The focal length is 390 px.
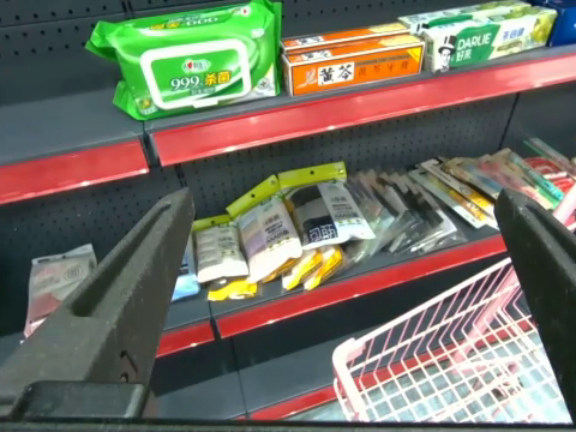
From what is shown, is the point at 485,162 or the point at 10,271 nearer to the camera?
the point at 10,271

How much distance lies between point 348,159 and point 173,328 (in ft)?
1.758

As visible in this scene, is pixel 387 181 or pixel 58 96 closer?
pixel 58 96

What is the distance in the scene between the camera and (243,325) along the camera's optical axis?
768 millimetres

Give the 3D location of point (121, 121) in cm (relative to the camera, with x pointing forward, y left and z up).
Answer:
(49.5, 20.1, 11.4)

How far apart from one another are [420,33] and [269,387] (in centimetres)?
88.6

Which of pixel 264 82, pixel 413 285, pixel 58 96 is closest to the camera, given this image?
pixel 264 82

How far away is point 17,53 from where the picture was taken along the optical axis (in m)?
0.636

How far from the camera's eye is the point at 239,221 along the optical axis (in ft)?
2.892

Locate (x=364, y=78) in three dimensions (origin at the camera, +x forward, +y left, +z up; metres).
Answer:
(0.519, -0.099, 0.180)

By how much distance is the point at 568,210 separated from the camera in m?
0.513

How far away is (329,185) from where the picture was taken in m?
0.872

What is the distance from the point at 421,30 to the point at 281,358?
0.866 meters

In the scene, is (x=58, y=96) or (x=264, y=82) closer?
(x=264, y=82)

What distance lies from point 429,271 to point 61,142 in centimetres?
69.3

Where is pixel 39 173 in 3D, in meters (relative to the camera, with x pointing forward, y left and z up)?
(0.458, 0.275, 0.047)

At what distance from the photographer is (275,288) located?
791mm

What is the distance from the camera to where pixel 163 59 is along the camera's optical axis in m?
0.437

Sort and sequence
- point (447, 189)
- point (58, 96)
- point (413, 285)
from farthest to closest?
point (413, 285) > point (447, 189) > point (58, 96)

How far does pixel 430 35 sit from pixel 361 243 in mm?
404

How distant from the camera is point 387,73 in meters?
0.522

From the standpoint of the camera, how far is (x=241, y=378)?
3.473 feet

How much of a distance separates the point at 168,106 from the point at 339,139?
19.92 inches
